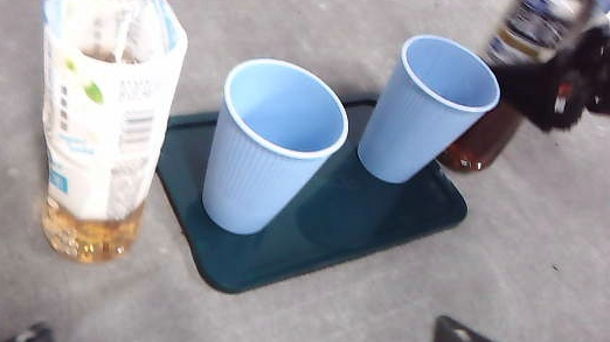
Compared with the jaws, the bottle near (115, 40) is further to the left in the image.
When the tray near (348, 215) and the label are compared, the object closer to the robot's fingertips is the label.
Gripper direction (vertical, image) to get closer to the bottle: up.
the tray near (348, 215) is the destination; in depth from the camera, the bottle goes farther
